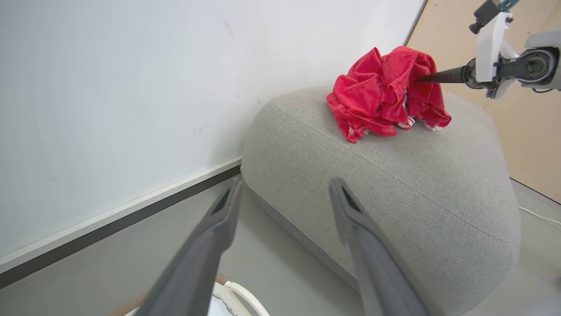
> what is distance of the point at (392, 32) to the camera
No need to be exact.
1141 millimetres
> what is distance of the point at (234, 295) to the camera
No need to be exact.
335 millimetres
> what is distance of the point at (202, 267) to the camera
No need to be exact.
64 millimetres
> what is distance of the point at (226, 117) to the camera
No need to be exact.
574 millimetres
